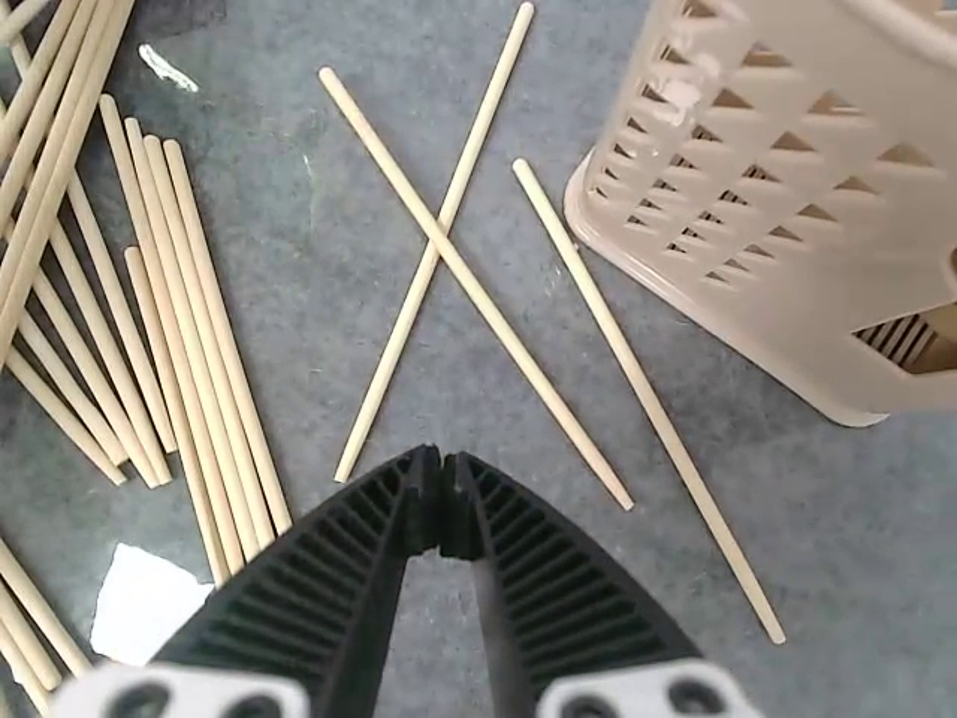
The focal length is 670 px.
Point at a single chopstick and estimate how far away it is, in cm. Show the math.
Location: (645, 397)
Endpoints: (517, 158), (781, 643)
Size in pixels = √((781 - 517)² + (643 - 158)²) = 552 px
Real size ≈ 19.8 cm
Depth = focal length × real size / size in pixels = 670 × 19.8 / 552 = 24.0 cm
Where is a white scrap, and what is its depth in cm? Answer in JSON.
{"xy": [142, 600], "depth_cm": 23.4}
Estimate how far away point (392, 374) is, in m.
0.247
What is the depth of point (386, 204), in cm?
25.5
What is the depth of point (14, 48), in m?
0.256
